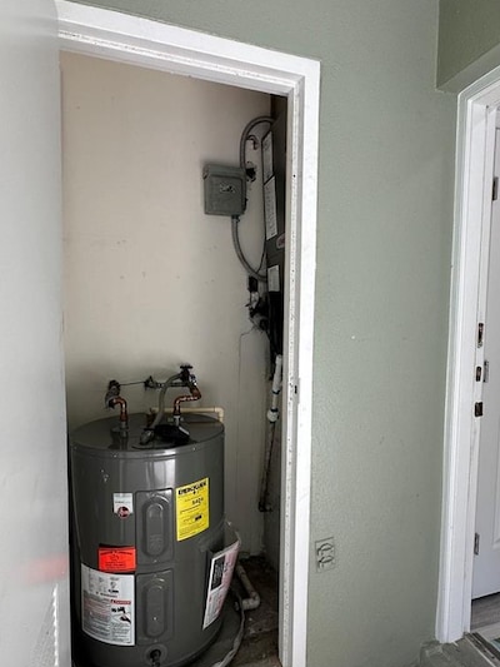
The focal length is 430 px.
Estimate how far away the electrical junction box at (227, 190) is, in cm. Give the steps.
Edge pixels: (224, 163), (224, 217)
Actual size ≈ 24.7 cm
Apparent size = 217 - 163 = 54 px
Distance from the camera = focal length · actual size / apparent size = 430 · 24.7 / 54 = 196.7 cm
